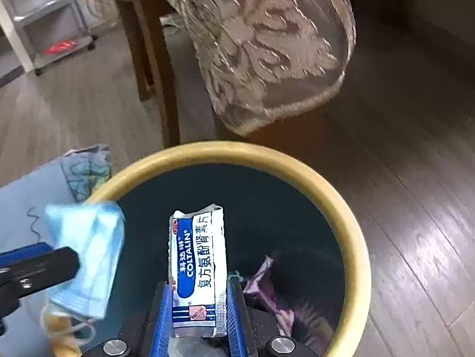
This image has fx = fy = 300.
* **the COLTALIN sachet seen at (197, 274) / the purple wrapper seen at (260, 286) distance:** 25 centimetres.
* **the COLTALIN sachet span:** 5 centimetres.
* **farther from camera (the purple wrapper vs the COLTALIN sachet):** The purple wrapper.
